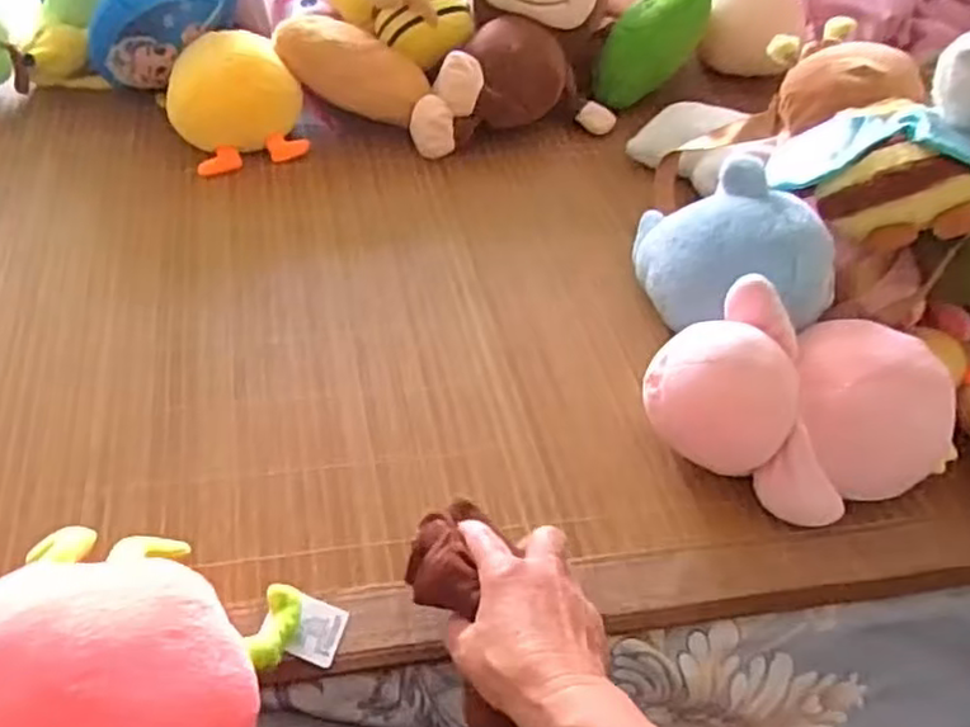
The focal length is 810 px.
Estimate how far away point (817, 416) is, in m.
0.568
